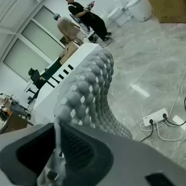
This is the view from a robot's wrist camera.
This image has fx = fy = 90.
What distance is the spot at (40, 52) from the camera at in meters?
3.34
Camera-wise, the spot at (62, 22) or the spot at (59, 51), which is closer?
spot at (62, 22)
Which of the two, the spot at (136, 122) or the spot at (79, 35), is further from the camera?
spot at (79, 35)
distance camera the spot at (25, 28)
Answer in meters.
2.61
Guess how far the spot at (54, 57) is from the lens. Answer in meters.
3.80
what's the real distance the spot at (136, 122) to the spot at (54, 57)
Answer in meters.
4.13
